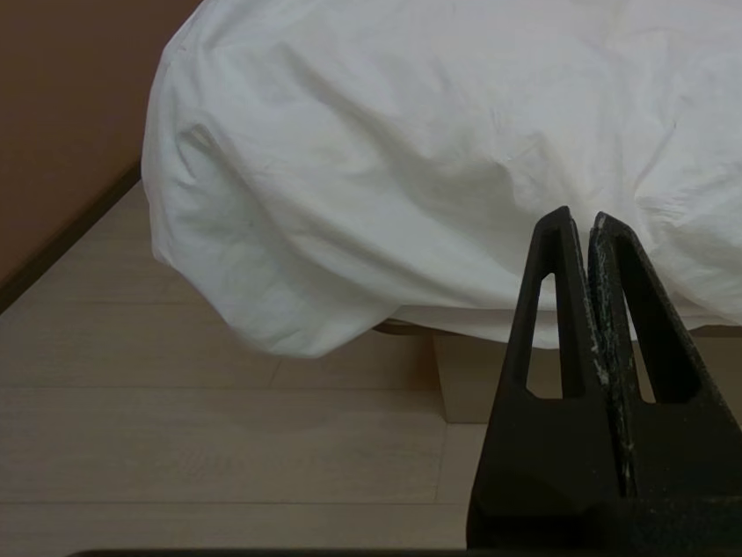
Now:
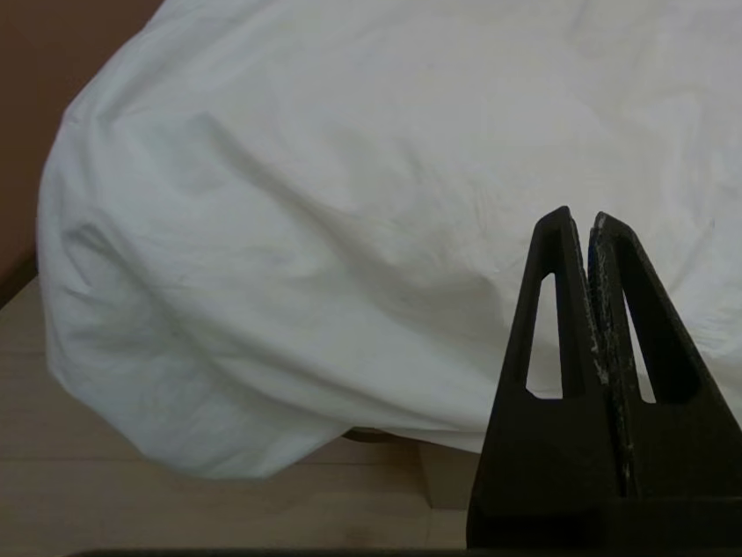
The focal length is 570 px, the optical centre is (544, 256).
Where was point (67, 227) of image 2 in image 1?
[180, 128]
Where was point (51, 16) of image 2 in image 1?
[91, 1]
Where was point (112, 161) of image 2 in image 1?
[215, 77]
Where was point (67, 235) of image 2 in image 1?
[179, 135]
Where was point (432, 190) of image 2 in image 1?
[458, 99]
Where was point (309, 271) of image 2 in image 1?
[362, 165]
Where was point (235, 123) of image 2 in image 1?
[306, 49]
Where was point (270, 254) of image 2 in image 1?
[333, 150]
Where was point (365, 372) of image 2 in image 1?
[404, 251]
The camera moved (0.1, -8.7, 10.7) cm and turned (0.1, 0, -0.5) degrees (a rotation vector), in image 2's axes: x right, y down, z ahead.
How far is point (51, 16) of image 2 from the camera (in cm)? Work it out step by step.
Same point in image 1: (91, 1)
Lens distortion: small
Without the rotation = (91, 1) rotated by (-0.1, 0, 0.5) degrees = (94, -2)
Disparity in x = 94 − 51 = 43 px
Pixels from centre = 94 − 544 = -450 px
Depth = (focal length × move right − pixels from centre × move ahead) / disparity = (570 × 0.1 − (-450) × 10.7) / 43 = (57 − (-4815)) / 43 = 4872 / 43 = 113.3 cm
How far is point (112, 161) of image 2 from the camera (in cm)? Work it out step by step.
Same point in image 1: (215, 77)
Lens distortion: small
Without the rotation = (215, 77) rotated by (-0.1, 0, 0.5) degrees = (217, 75)
Disparity in x = 217 − 112 = 105 px
Pixels from centre = 217 − 544 = -327 px
Depth = (focal length × move right − pixels from centre × move ahead) / disparity = (570 × 0.1 − (-327) × 10.7) / 105 = (57 − (-3498.9)) / 105 = 3555.9 / 105 = 33.9 cm
